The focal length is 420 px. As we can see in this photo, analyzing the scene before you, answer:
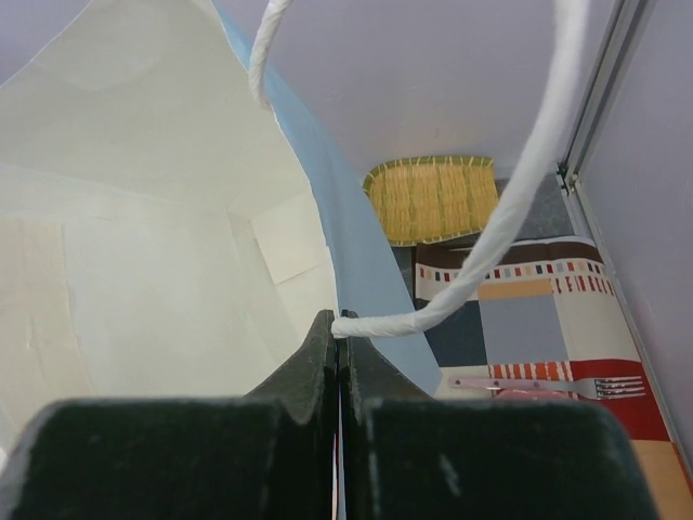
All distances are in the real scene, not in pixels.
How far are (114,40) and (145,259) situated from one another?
0.415 feet

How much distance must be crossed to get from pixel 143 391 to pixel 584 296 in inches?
21.32

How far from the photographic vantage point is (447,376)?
1.779ft

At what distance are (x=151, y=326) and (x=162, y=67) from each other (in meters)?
0.142

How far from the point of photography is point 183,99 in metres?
0.206

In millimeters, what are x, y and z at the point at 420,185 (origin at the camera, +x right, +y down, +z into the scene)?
(125, -123, 693)

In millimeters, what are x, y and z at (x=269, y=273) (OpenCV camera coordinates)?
(-53, 9, 296)

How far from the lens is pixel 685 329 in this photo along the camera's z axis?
454mm

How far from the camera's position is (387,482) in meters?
0.032

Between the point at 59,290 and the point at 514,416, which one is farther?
the point at 59,290

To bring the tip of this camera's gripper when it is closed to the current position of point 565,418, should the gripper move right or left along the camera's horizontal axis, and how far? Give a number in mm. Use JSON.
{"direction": "right", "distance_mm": 19}

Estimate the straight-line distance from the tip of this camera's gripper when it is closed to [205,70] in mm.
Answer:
132

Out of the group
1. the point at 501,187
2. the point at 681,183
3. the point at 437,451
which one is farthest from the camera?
the point at 501,187

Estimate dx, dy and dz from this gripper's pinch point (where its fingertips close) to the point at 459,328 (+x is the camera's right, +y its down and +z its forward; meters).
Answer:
(0.157, 0.071, 0.422)

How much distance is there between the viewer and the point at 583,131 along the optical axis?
24.54 inches

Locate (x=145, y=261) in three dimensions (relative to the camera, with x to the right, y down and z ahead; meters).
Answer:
(-0.120, 0.000, 0.255)

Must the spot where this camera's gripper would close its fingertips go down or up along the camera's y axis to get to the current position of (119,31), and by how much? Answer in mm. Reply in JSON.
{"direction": "up", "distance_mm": 112}

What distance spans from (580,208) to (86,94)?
669 mm

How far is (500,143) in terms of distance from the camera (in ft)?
2.197

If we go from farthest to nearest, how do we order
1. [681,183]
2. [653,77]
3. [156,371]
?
[653,77] > [681,183] > [156,371]

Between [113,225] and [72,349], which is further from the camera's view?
[113,225]

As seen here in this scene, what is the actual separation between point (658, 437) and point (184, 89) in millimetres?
580

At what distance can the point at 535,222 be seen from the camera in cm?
63.1

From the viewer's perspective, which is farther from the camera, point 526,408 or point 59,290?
point 59,290

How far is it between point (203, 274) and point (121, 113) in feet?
0.360

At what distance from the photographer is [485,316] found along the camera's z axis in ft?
1.878

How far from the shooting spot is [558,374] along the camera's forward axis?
51.7 centimetres
